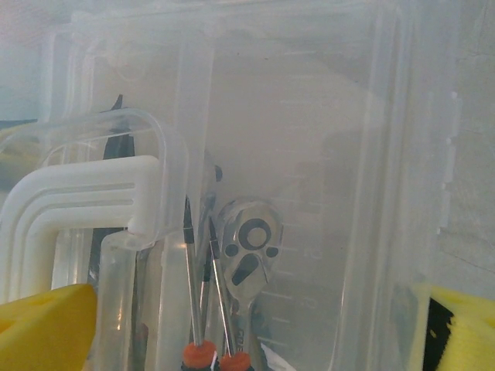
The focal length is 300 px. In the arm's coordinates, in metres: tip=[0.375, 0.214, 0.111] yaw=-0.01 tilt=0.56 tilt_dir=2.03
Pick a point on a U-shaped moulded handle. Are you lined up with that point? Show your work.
U-shaped moulded handle: pixel (105, 193)
Going straight down, the gripper lands at: (292, 248)
Offset right in the image ≈ -0.042 m
Offset up in the image ≈ 0.034 m
Image right, in the arm's axes = (cos(yaw), sin(yaw)) = (cos(-0.01), sin(-0.01)) = (1.000, -0.010)
Image up, in the arm's axes = (-sin(yaw), cos(yaw)) = (0.010, 1.000)
Move = offset right × image right + offset up × image up = -0.042 × (1.000, -0.010) + 0.034 × (0.010, 1.000) = (-0.042, 0.034) m
New position = tip + move = (0.375, 0.214) + (-0.042, 0.034) = (0.333, 0.248) m
Distance to move = √((-0.042)² + 0.034²) = 0.054 m
Lined up (within 0.02 m)? 0.054 ≥ 0.02, so no
